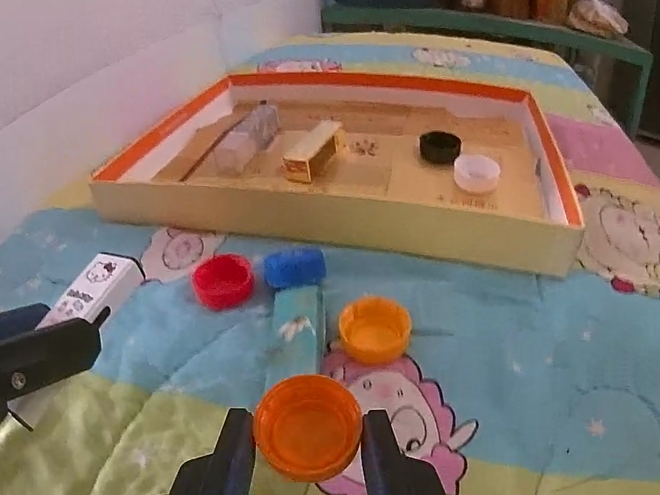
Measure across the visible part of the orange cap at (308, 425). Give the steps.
True size ≈ 3.1 cm
Edges: (308, 374), (308, 483)
Size in pixels = 483 − 374 = 109 px
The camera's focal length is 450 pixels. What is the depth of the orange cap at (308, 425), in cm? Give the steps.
Depth = focal length × true size ÷ size in pixels = 450 × 3.1 ÷ 109 = 12.8 cm
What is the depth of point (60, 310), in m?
0.16
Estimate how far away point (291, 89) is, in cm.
40.8
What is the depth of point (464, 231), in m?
0.21
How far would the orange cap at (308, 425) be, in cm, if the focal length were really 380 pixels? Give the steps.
Depth = focal length × true size ÷ size in pixels = 380 × 3.1 ÷ 109 = 10.8 cm
